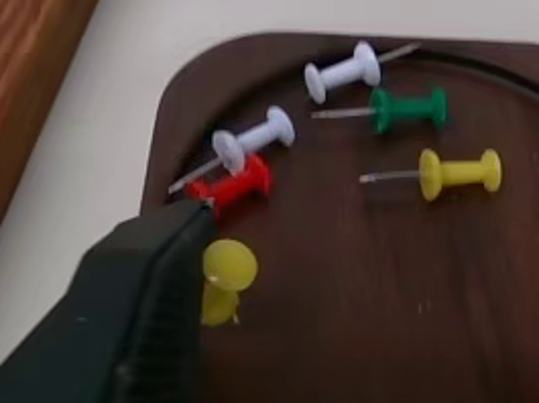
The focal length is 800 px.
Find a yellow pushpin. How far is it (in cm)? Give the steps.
Location: (226, 261)
Opposite edges: (228, 321), (231, 240)
Size in pixels = sqrt((231 - 228)**2 + (321 - 240)**2) = 81 px
Actual size ~ 1.2 cm
Distance from the camera = focal length * actual size / size in pixels = 800 * 1.2 / 81 = 11.9 cm
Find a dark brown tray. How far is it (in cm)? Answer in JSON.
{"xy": [417, 389], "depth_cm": 11.5}
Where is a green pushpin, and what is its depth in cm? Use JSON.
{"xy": [389, 108], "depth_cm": 14.2}
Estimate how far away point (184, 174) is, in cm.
13.3
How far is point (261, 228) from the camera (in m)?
0.13
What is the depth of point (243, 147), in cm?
13.4
